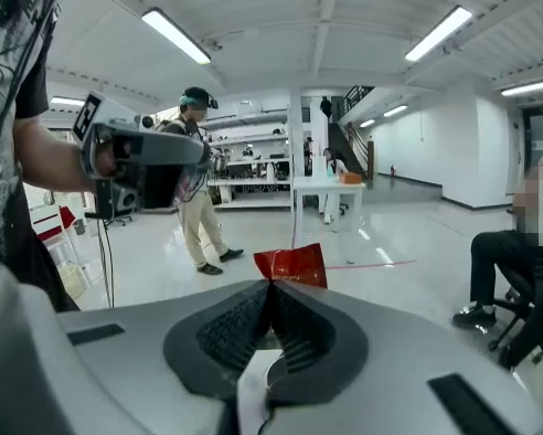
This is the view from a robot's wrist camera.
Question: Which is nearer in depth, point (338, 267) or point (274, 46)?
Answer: Point (338, 267) is the nearer one.

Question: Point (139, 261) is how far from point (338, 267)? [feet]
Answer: I'd say 7.3 ft.

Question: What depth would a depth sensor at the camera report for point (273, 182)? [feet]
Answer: I'd estimate 9.9 ft.

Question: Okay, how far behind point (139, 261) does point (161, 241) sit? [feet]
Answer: 1.7 ft behind.

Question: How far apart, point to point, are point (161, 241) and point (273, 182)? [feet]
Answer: Approximately 6.9 ft.

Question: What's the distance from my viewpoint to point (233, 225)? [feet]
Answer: Estimated at 8.8 ft.

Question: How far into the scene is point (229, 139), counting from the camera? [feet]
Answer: About 9.8 ft from the camera.

